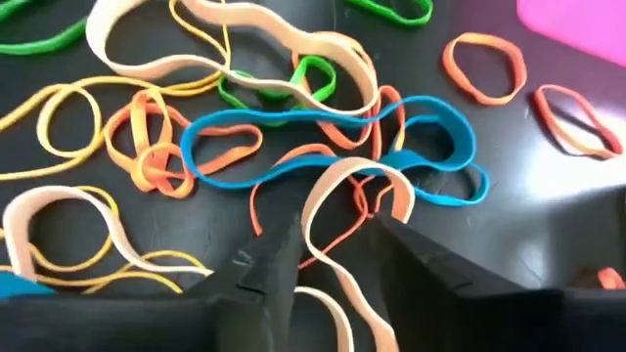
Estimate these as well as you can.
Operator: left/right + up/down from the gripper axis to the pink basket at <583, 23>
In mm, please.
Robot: Right 181 millimeters and up 77 millimeters
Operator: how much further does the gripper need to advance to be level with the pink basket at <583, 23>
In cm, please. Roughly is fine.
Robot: 15 centimeters
